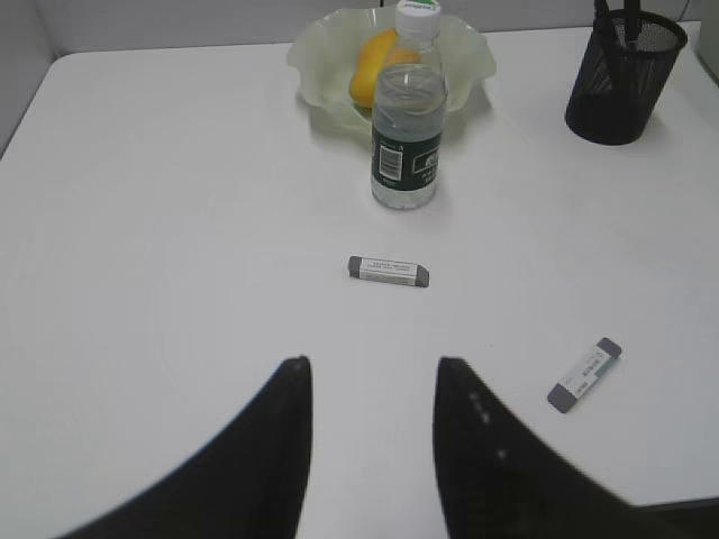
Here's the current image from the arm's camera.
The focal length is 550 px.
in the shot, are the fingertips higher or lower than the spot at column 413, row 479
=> Higher.
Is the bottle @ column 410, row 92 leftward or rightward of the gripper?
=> Right.
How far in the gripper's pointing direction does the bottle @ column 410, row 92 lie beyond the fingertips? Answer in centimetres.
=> 32.6 centimetres.
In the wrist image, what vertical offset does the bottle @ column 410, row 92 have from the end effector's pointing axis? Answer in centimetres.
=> Up: 3.7 centimetres.
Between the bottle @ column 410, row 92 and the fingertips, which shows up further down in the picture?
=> The fingertips.
